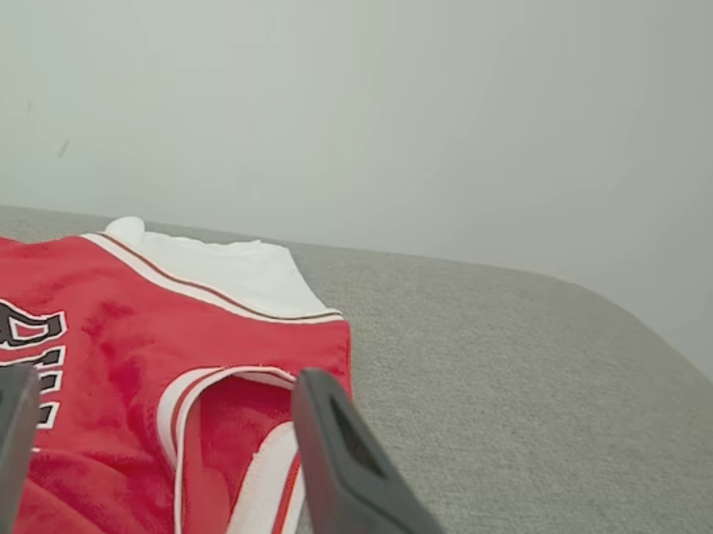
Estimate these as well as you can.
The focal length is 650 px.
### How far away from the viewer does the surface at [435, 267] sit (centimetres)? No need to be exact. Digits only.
48

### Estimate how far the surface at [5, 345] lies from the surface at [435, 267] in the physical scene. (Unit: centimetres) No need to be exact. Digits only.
32

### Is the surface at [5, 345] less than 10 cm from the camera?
No.

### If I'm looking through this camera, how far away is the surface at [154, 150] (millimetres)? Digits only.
596

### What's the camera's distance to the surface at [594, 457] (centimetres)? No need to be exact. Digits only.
31

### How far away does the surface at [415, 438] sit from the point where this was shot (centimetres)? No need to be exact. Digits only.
28

